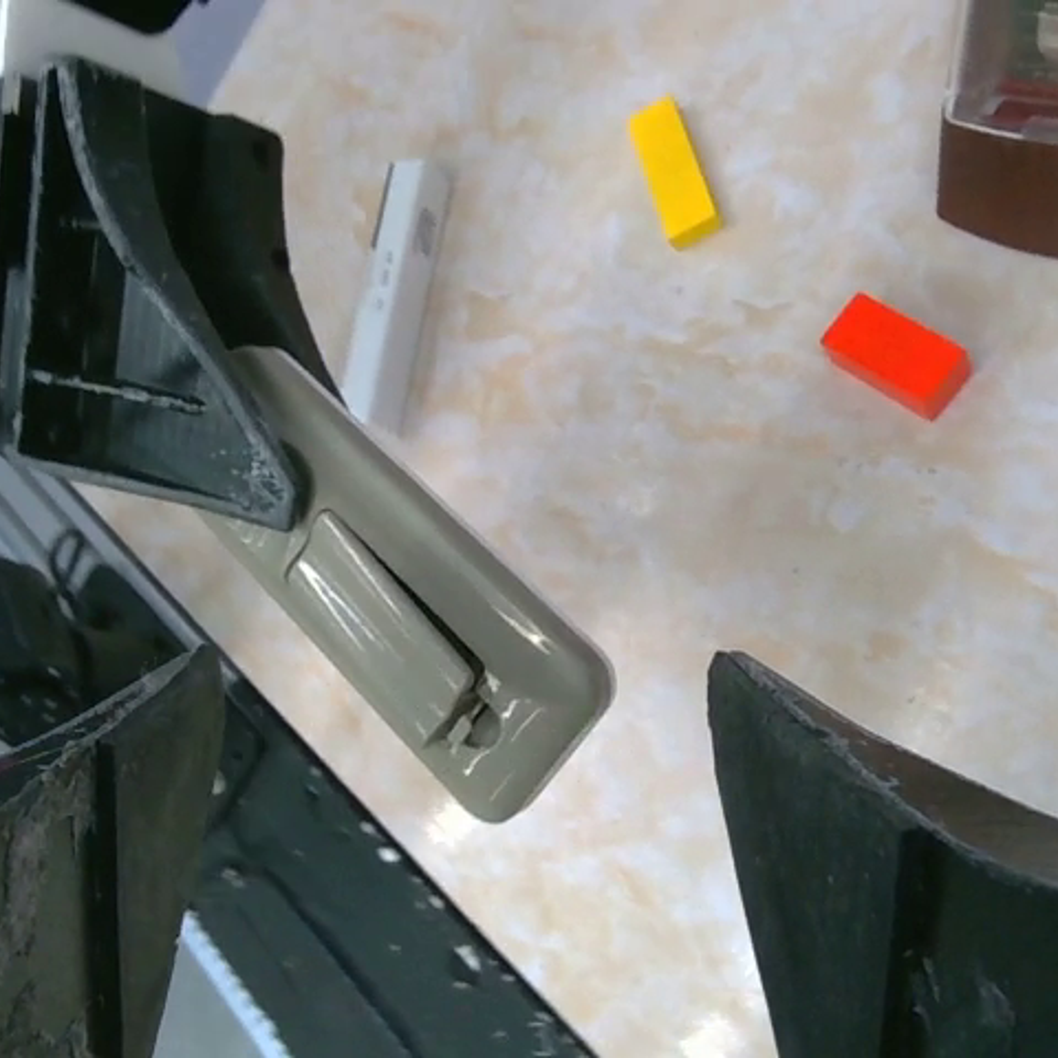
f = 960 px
<question>Which direction would be a mistaken instruction for sliding from the chunky red-orange block at column 895, row 353 over to the yellow block at column 662, row 142 in this image, left or right?</question>
<answer>right</answer>
<question>Does a band rising from the image's bottom edge touch the chunky red-orange block at column 895, row 353 before it touches the yellow block at column 662, row 142?</question>
<answer>yes</answer>
